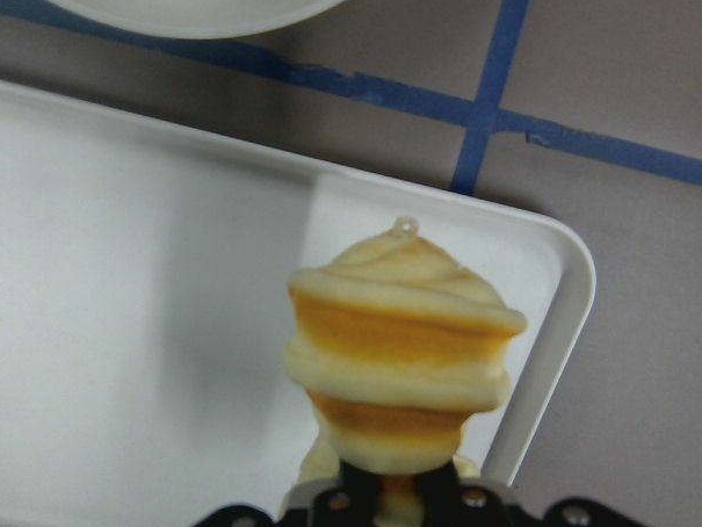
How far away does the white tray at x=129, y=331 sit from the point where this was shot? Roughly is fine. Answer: Estimated at 23 centimetres.
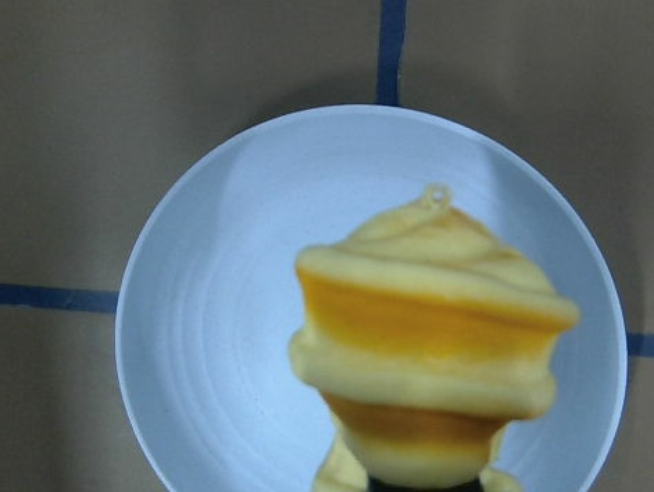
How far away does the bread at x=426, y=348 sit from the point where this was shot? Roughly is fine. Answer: Estimated at 13 centimetres.
